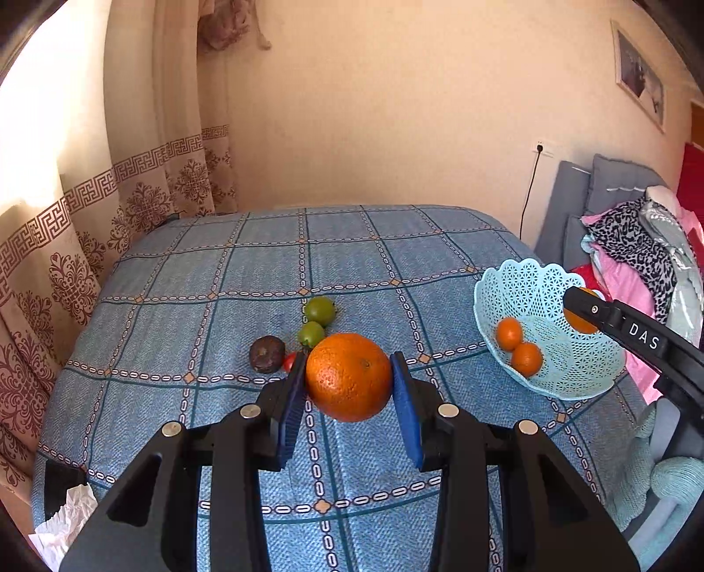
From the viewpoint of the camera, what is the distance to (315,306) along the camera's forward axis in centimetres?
30.0

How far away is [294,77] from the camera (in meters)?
0.820

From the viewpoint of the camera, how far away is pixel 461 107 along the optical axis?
0.931 meters

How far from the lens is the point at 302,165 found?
107.3cm

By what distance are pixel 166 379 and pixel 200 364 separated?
4.6cm

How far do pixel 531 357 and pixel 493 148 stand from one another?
123.4 centimetres

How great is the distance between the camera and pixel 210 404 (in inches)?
8.64

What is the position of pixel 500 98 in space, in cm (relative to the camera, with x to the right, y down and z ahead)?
(71.2, -90.7, 88.8)

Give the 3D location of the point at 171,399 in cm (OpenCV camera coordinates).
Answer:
(-18.0, 11.0, 21.6)

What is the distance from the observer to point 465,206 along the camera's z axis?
124.8 centimetres

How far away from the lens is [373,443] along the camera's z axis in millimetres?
209

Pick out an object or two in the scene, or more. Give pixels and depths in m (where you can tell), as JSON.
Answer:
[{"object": "dark brown fruit", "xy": [267, 353], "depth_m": 0.251}, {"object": "red tomato", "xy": [288, 361]}]

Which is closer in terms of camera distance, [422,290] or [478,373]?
[478,373]

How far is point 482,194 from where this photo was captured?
47.56 inches

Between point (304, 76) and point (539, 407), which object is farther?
point (304, 76)

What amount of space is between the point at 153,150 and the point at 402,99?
37.52 inches

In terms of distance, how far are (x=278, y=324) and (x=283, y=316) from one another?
1.5cm

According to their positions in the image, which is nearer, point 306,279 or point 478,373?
point 478,373
